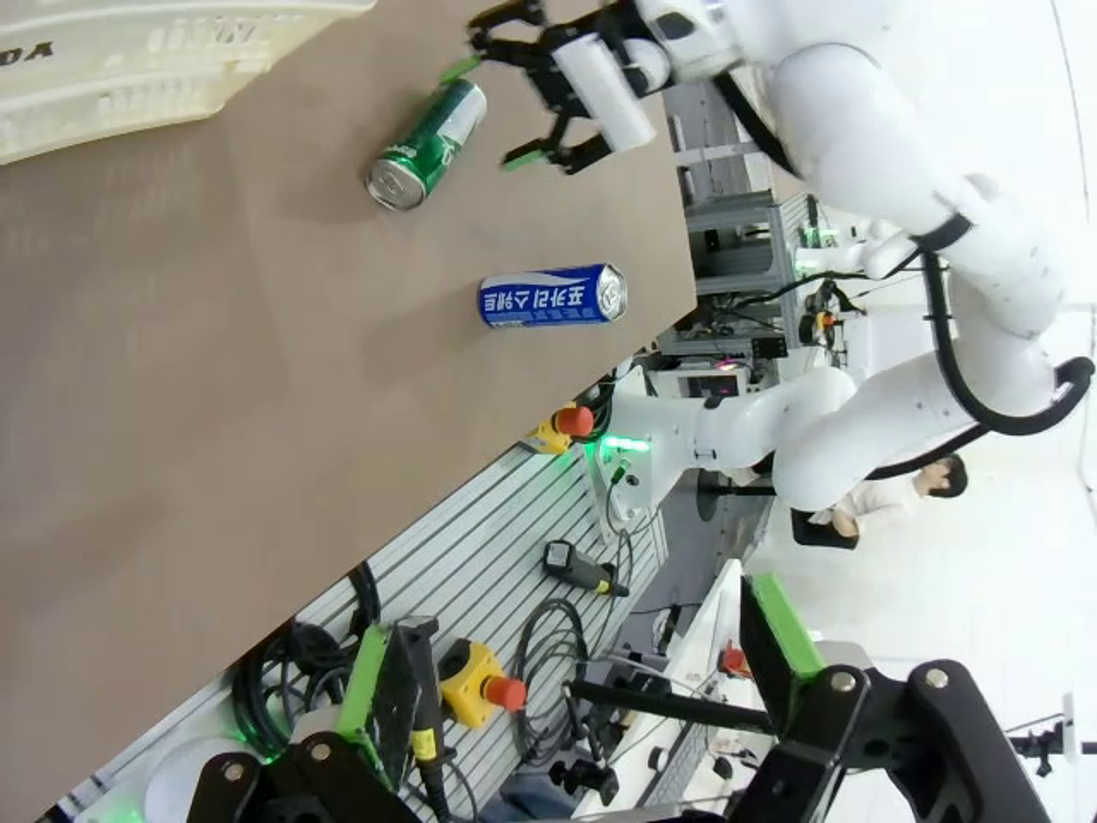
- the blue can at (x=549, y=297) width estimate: 0.053 metres
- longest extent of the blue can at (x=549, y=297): 0.141 metres
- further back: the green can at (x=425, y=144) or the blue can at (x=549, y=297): the blue can
